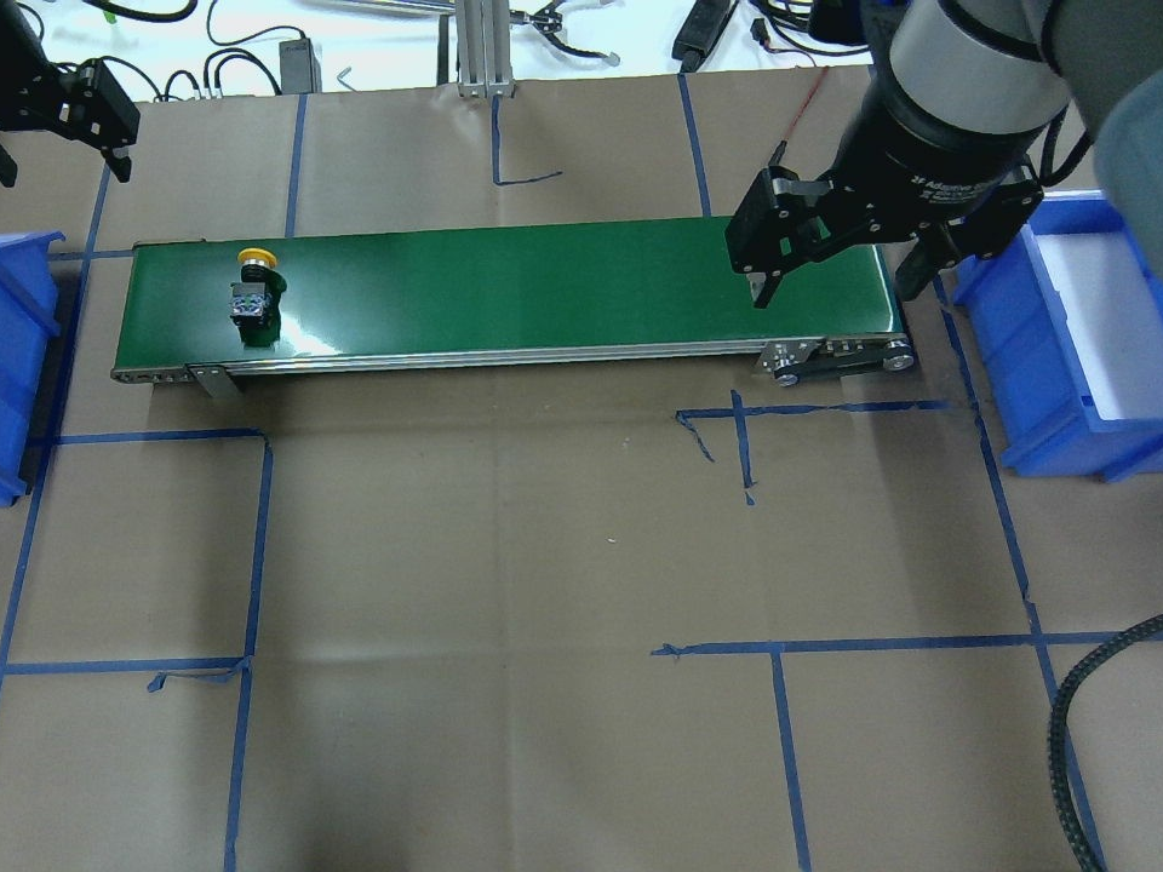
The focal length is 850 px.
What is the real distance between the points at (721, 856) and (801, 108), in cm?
84.7
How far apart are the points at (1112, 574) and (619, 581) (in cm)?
45.8
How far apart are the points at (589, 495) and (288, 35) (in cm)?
85.5
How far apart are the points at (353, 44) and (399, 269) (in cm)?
53.1
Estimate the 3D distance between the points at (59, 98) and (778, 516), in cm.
70.5
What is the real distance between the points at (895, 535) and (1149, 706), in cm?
24.6
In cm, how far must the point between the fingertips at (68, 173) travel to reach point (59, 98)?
9.7
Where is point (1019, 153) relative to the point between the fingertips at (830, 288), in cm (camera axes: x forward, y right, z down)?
-16.0, 1.6, -3.1
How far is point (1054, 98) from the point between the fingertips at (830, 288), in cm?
19.8
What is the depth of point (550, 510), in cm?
84.1
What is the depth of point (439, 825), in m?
0.732
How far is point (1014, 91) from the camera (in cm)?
32.7
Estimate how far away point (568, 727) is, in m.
0.753
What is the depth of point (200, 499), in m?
0.869
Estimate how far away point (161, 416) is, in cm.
91.1
